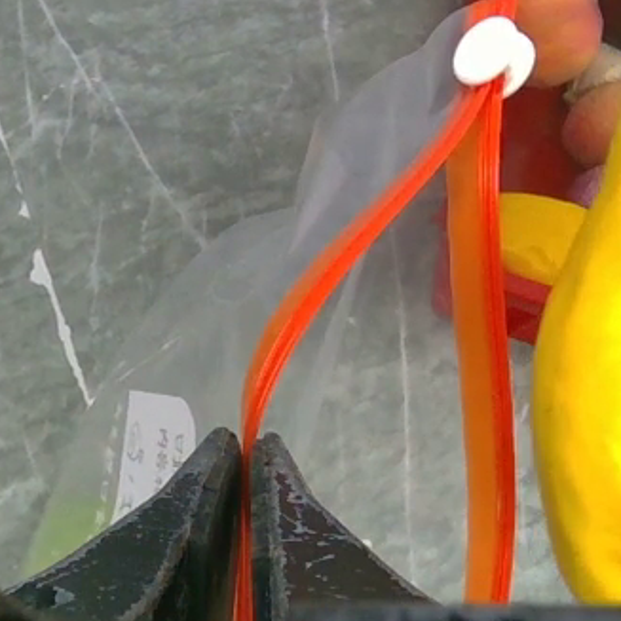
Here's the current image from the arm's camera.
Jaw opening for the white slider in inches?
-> 0.7 inches
